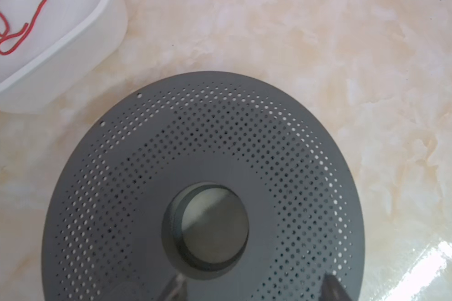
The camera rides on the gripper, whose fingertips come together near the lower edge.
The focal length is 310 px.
- Whether the grey spool is to the gripper's right.
- Nope.
- How far must the end effector move forward until its tips are level with the grey spool?
- Approx. 0.122 metres.
